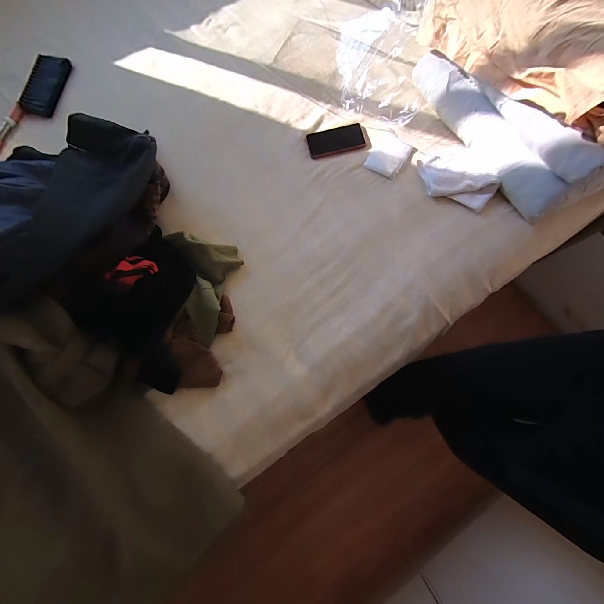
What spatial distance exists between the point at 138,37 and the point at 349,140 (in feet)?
2.396

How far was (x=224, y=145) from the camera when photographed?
80.3 centimetres

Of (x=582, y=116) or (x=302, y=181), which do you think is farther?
(x=302, y=181)

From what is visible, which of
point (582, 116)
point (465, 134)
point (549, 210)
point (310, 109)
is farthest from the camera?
point (310, 109)

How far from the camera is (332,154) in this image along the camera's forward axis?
81.3 cm

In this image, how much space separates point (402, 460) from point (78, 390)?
39.98 inches

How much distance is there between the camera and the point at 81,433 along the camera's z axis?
0.561m

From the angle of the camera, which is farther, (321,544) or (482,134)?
(321,544)

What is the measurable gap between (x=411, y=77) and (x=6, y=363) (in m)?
1.178

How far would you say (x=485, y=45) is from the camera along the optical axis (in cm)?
66.8

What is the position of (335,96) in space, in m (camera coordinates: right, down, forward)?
(0.098, -0.601, 0.844)

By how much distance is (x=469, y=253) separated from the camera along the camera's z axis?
27.89 inches

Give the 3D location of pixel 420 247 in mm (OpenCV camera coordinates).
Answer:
(300, -136, 728)

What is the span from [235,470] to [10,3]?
4.950ft

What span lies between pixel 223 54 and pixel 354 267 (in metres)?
0.786

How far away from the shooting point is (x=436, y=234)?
0.735 meters

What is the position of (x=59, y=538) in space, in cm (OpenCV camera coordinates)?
(-45.3, 44.2, 52.1)

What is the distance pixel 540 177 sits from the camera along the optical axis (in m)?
0.675

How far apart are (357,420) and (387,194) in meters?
0.793

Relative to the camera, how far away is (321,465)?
1108mm

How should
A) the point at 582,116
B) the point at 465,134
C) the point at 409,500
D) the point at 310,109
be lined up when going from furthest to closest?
1. the point at 409,500
2. the point at 310,109
3. the point at 465,134
4. the point at 582,116

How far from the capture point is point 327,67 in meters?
0.859

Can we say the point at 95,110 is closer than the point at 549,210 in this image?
No
